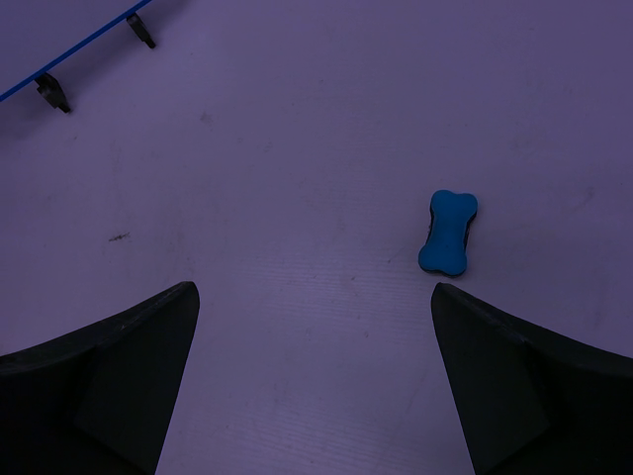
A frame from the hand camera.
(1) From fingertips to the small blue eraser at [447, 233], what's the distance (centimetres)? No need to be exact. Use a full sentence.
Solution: From the end effector fingertips to the small blue eraser at [447, 233] it is 21 cm.
